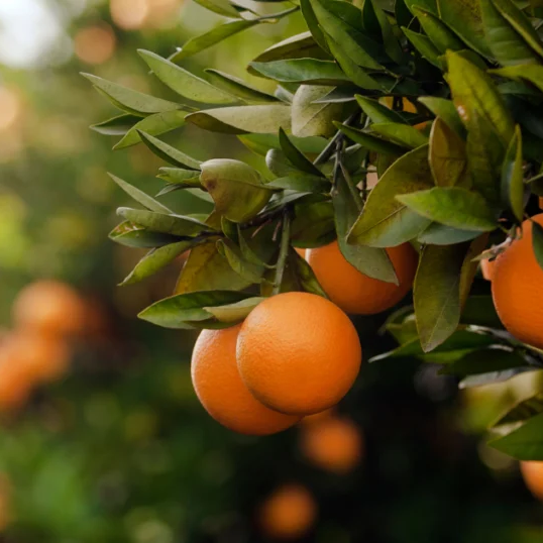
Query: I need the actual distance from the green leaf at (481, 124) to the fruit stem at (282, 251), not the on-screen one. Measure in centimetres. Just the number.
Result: 15.7
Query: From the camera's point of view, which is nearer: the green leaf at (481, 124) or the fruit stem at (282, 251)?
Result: green leaf
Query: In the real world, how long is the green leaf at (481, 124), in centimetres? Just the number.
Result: 8.0
